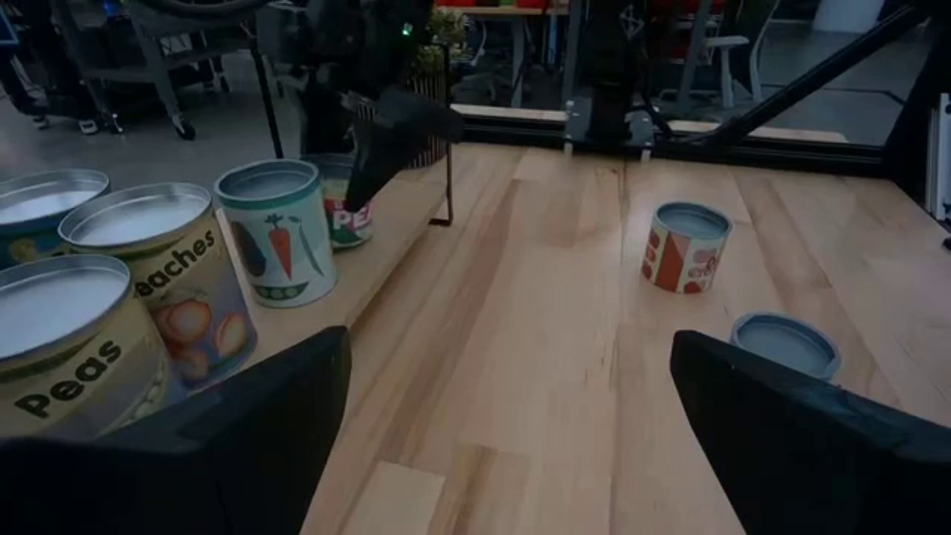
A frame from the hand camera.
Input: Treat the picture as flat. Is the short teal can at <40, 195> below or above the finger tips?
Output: above
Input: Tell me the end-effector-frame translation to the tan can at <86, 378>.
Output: left 156 mm; down 42 mm; forward 56 mm
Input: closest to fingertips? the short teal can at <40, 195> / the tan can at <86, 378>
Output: tan can
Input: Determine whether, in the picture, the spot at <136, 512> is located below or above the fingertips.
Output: below
